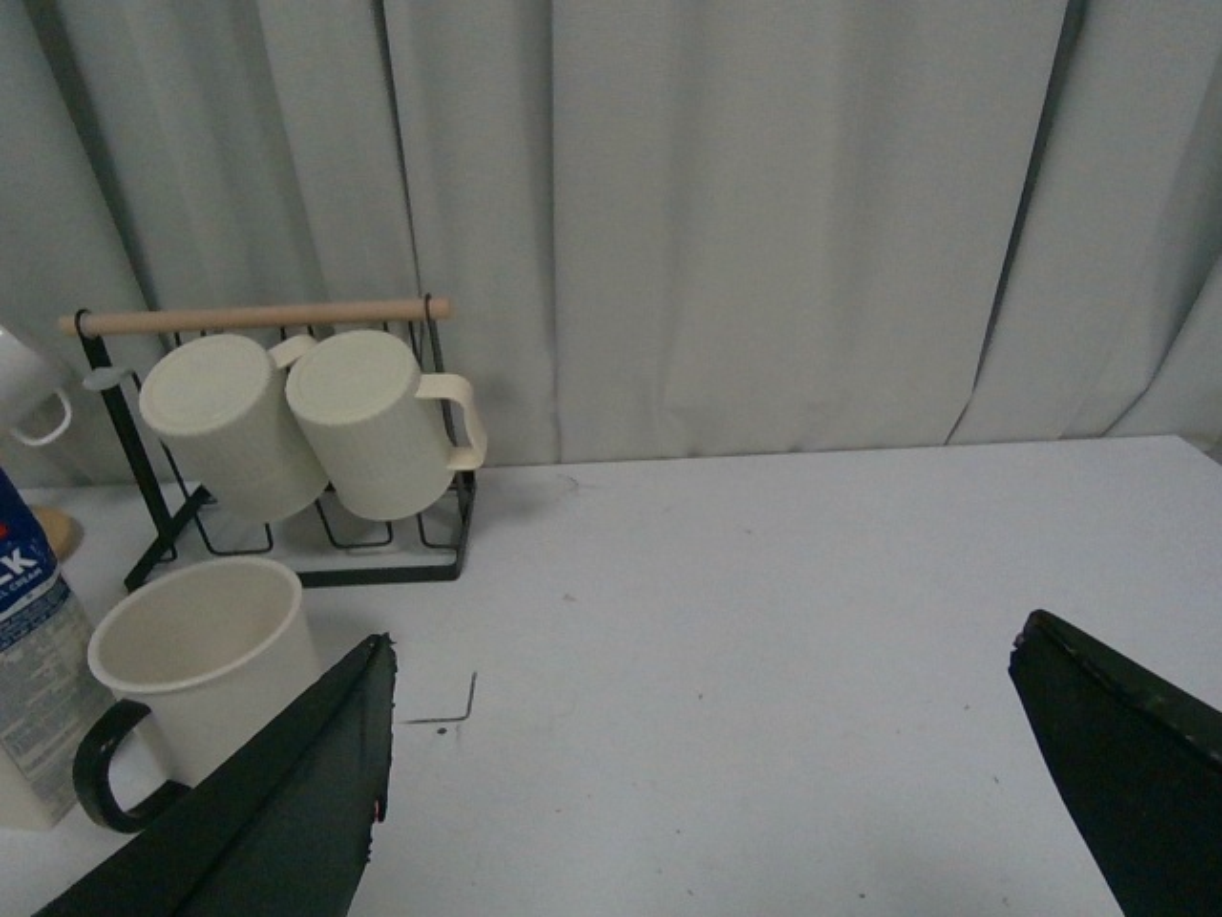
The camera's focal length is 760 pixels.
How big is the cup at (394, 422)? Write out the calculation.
True size: about 11.5 cm
Endpoints: (346, 333), (435, 499)
Size in the image = sqrt((435 - 346)^2 + (499 - 333)^2) = 188 px
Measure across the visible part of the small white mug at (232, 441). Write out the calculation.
True size: about 11.1 cm
Endpoints: (223, 334), (239, 515)
Size in the image = sqrt((239 - 223)^2 + (515 - 334)^2) = 182 px
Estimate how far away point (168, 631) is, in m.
0.39
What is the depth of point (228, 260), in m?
0.52
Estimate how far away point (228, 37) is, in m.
0.45
